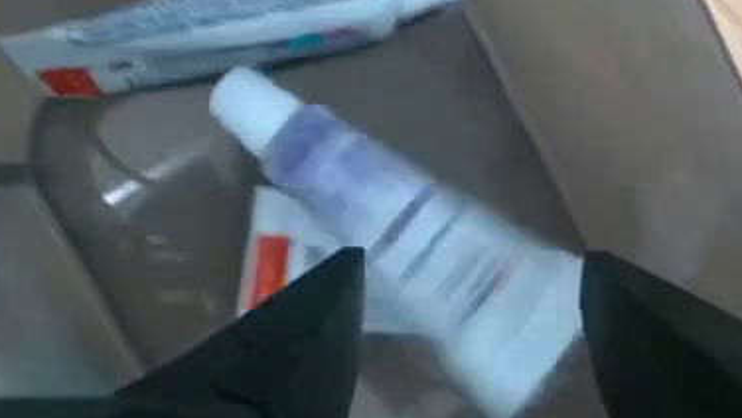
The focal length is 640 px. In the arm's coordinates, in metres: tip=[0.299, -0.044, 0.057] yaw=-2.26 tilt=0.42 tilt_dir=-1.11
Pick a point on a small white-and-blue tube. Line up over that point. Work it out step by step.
Small white-and-blue tube: at (389, 231)
Spot straight below the gripper: (433, 246)
Offset right in the image ≈ -0.010 m
Offset up in the image ≈ 0.003 m
Image right, in the arm's axes = (cos(yaw), sin(yaw)) = (cos(-2.26), sin(-2.26)) = (-0.636, -0.772)
Image up, in the arm's axes = (-sin(yaw), cos(yaw)) = (0.772, -0.636)
Move = offset right * image right + offset up * image up = -0.010 * (-0.636, -0.772) + 0.003 * (0.772, -0.636) = (0.009, 0.006) m
New position = tip + move = (0.299, -0.044) + (0.009, 0.006) = (0.308, -0.038) m
Length of the move = sqrt(0.009^2 + 0.006^2) = 0.011 m
Lined up already (within 0.02 m)? 0.011 < 0.02, so yes
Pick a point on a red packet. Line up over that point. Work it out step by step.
Red packet: at (263, 269)
Spot straight below the gripper: (433, 246)
Offset right in the image ≈ -0.040 m
Offset up in the image ≈ -0.006 m
Image right, in the arm's axes = (cos(yaw), sin(yaw)) = (cos(-2.26), sin(-2.26)) = (-0.636, -0.772)
Image up, in the arm's axes = (-sin(yaw), cos(yaw)) = (0.772, -0.636)
Move = offset right * image right + offset up * image up = -0.040 * (-0.636, -0.772) + (-0.006) * (0.772, -0.636) = (0.021, 0.035) m
New position = tip + move = (0.299, -0.044) + (0.021, 0.035) = (0.320, -0.009) m
Length of the move = sqrt(0.021^2 + 0.035^2) = 0.041 m
Lined up already (within 0.02 m)? 0.041 >= 0.02, so no
